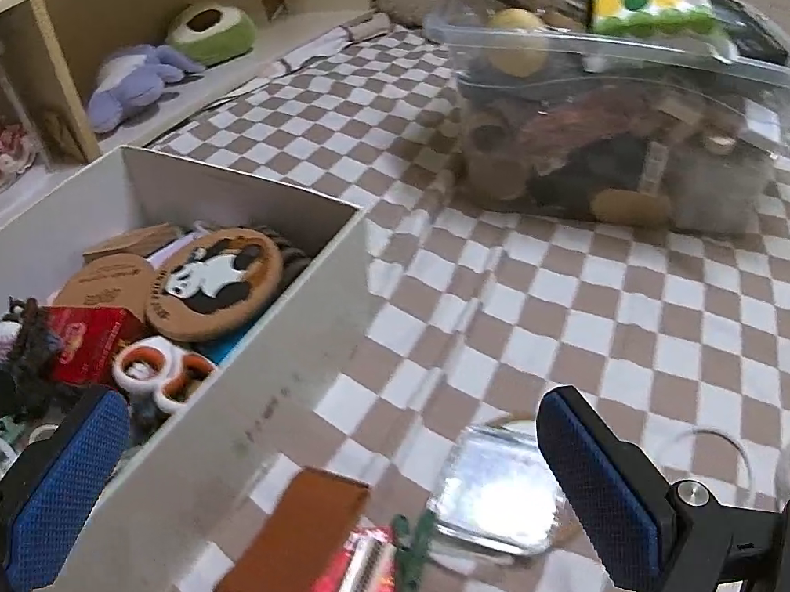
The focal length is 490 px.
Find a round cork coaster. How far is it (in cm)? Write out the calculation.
Pixel: (219, 279)
Endpoints: (153, 327), (275, 243)
Span in the image = sqrt((275 - 153)^2 + (327 - 243)^2) = 148 px
Real span ≈ 9.6 cm
Distance from the camera = focal length * real span / span in the image = 490 * 9.6 / 148 = 31.8 cm
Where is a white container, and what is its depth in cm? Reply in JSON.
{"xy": [150, 522], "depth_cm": 19.5}
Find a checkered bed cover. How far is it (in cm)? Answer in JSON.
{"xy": [550, 286], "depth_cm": 38.6}
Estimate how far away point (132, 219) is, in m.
0.46
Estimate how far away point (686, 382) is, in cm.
27.8
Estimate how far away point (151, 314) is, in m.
0.30
